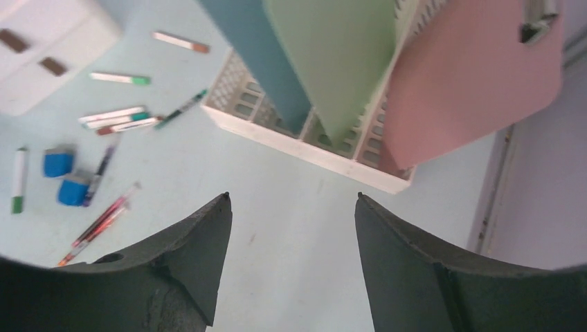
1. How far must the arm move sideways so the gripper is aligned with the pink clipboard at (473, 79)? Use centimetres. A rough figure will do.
The side offset from the fingertips to the pink clipboard at (473, 79) works out to 18 centimeters to the right.
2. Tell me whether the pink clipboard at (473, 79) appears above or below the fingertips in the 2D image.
In the 2D image, the pink clipboard at (473, 79) is above the fingertips.
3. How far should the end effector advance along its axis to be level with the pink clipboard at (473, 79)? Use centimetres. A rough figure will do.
Along the gripper's pointing direction, the pink clipboard at (473, 79) lies ahead of the fingertips by 17 centimeters.
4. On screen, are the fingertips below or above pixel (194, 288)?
In the frame, the fingertips are above pixel (194, 288).
